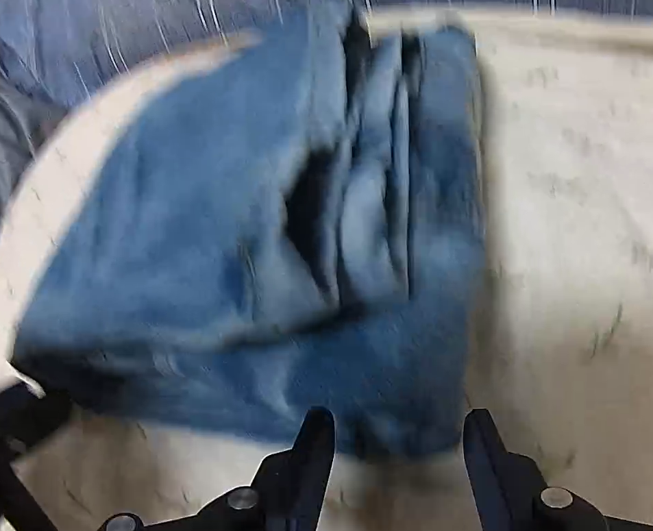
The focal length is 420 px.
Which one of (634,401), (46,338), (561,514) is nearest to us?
(561,514)

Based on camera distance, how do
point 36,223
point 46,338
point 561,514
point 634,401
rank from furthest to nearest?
point 36,223
point 46,338
point 634,401
point 561,514

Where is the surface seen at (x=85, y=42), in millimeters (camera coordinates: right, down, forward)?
(-311, -282, 410)

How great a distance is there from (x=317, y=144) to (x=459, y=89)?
0.075 metres

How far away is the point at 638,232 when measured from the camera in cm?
15.4

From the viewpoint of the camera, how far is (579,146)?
0.191 meters

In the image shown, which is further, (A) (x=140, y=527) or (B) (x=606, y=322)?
(B) (x=606, y=322)

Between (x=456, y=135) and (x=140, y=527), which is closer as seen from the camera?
(x=140, y=527)

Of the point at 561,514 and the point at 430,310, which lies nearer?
the point at 561,514

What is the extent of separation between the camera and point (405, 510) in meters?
0.127

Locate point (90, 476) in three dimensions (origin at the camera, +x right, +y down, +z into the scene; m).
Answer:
(-0.128, 0.103, 0.173)

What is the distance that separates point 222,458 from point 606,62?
334 millimetres

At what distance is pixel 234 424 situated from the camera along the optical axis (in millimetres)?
156

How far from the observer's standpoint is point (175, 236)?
0.139m

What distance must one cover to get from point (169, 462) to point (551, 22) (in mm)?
386

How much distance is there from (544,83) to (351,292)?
0.212 m

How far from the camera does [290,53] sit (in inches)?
6.78

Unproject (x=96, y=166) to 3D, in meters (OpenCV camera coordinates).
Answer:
(-0.211, -0.092, 0.335)

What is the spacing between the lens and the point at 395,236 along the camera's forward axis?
121 mm

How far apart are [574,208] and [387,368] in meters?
0.124

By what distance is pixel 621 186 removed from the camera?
0.170 meters

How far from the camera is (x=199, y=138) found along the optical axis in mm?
170

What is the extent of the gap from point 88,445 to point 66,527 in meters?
0.052
